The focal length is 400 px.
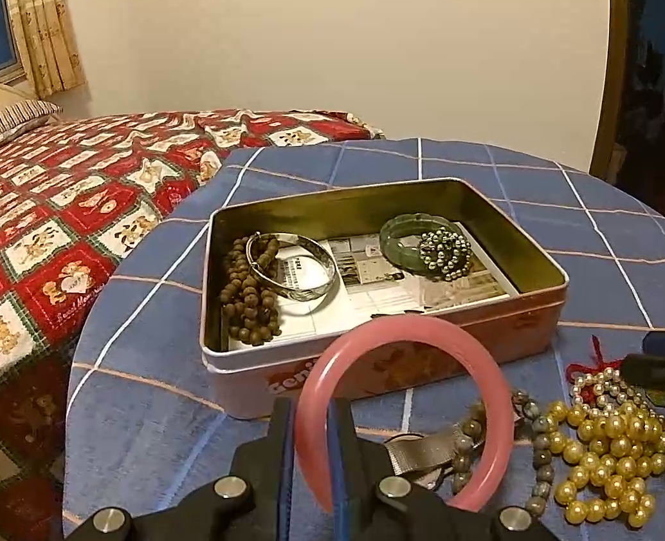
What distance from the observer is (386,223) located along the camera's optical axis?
0.305m

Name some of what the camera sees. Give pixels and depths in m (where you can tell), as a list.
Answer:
- pink ring-shaped bangle (406, 344)
- open pink metal tin (387, 373): 0.191 m

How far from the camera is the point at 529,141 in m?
1.259

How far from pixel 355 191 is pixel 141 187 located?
28.4 cm

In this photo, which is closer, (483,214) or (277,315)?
(277,315)

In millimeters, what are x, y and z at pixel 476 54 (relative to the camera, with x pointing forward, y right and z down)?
(1184, 515, -769)

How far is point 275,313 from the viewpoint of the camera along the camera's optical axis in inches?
9.67

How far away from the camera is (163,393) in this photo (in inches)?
7.58

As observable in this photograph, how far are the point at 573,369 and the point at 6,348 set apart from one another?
0.430 meters

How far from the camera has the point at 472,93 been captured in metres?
1.278

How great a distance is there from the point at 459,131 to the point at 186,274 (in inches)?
53.67

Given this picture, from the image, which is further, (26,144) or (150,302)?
(26,144)

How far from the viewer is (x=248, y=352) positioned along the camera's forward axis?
6.55 inches

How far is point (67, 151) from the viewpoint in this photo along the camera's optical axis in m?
0.765

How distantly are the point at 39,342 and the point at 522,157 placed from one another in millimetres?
580

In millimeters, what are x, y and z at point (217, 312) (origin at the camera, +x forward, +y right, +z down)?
(224, -67, 24)

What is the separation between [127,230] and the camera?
0.377 meters

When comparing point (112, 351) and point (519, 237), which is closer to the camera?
point (112, 351)
